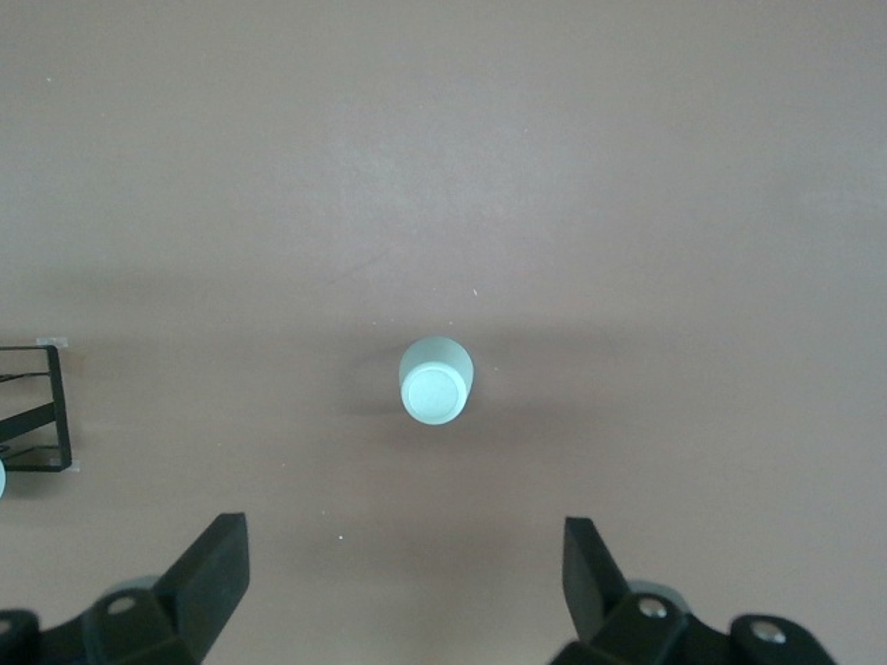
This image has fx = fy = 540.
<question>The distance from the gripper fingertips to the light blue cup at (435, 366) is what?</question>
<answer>297 mm in a straight line.</answer>
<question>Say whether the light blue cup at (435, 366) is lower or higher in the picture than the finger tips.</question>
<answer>In the picture, the light blue cup at (435, 366) appears higher than the finger tips.</answer>
